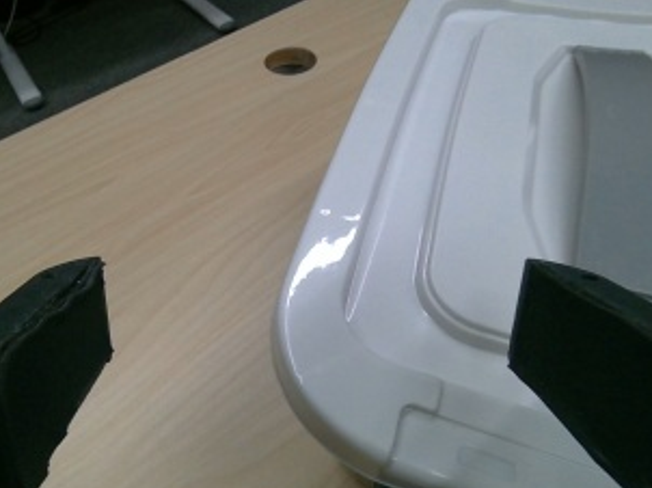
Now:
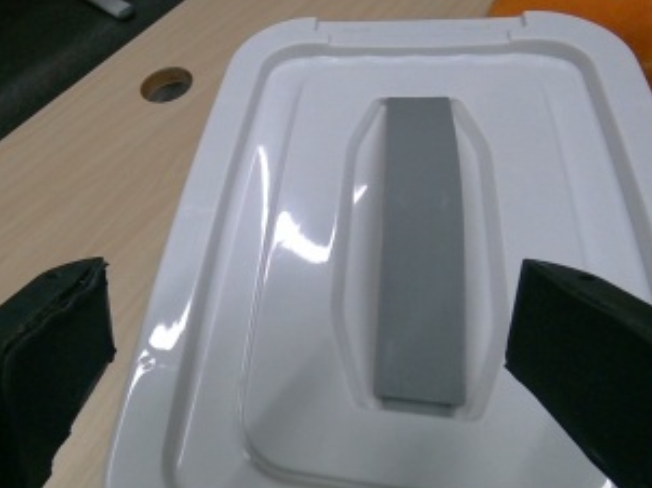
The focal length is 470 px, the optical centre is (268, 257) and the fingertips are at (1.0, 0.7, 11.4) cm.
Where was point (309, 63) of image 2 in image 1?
[487, 15]
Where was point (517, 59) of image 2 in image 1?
out of view
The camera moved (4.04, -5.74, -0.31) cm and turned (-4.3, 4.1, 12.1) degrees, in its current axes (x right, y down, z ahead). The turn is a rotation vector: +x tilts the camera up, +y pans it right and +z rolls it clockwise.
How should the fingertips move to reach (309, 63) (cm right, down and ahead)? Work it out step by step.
Same point in image 1: (487, 15)
Lens distortion: small
Without the rotation = (487, 15) rotated by (4.3, -4.1, -12.1) degrees = (397, -63)
Disparity in y = -63 - 63 = -126 px
Pixels from centre = -63 - 257 = -320 px
Depth = (focal length * move down - pixels from centre * move ahead) / disparity = (470 * (-5.74) - (-320) * (-0.31)) / (-126) = (-2697.8 - 99.2) / (-126) = -2797 / (-126) = 22.2 cm
Right of the camera = (x - centre x) * depth / focal length = (309 - 268) * 22.2 / 470 = 1.9 cm
Down from the camera = (y - centre y) * depth / focal length = (63 - 257) * 22.2 / 470 = -9.2 cm
Offset = (right, down, depth) - fingertips = (1.9, -9.2, 22.2) - (1.0, 0.7, 11.4) = (0.9, -9.9, 10.8) cm
Between the fingers? no
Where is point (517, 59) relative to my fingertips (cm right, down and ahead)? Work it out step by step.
Same point in image 1: out of view, so can't triangulate
Depth by eye ≈ 20.4 cm
Right of the camera = (x - centre x) * depth / focal length = (517 - 268) * 20.4 / 470 = 10.8 cm
Down from the camera = (y - centre y) * depth / focal length = (59 - 257) * 20.4 / 470 = -8.6 cm
Offset = (right, down, depth) - fingertips = (10.8, -8.6, 20.4) - (1.0, 0.7, 11.4) = (9.8, -9.3, 9.0) cm
Between the fingers? no
